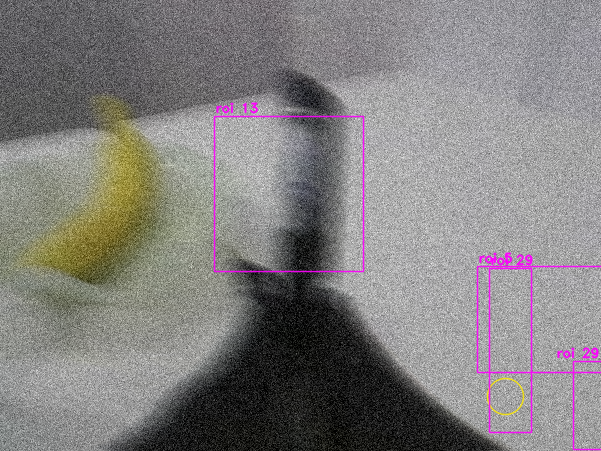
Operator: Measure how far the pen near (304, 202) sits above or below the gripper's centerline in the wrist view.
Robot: Offset is 3.0 centimetres up.
